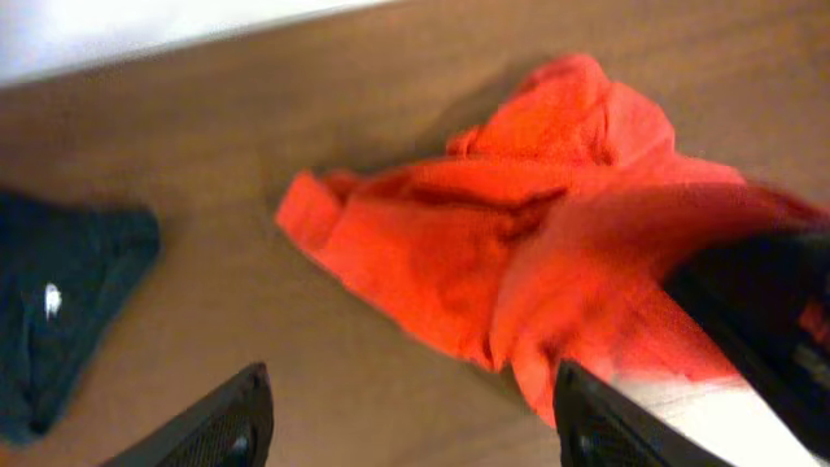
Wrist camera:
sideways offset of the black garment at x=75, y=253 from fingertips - Left: 24.7 centimetres.
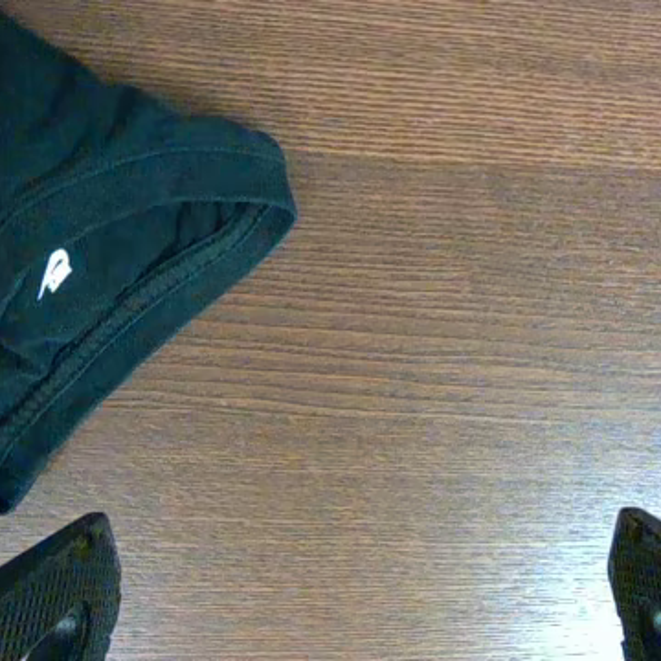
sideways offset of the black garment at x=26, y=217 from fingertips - Left: 11.4 centimetres.
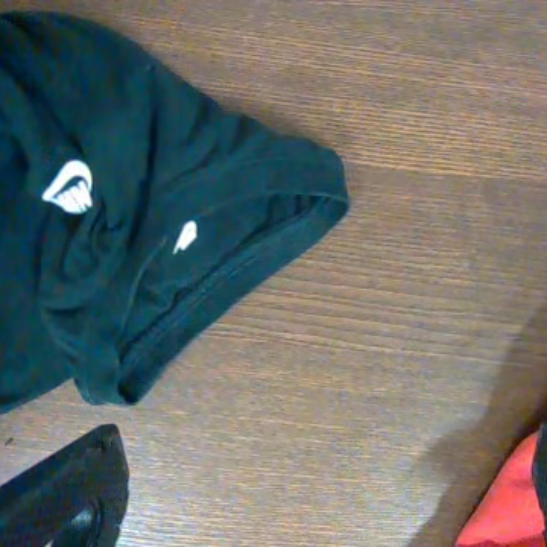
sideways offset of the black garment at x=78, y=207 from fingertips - Left: 13.2 centimetres.
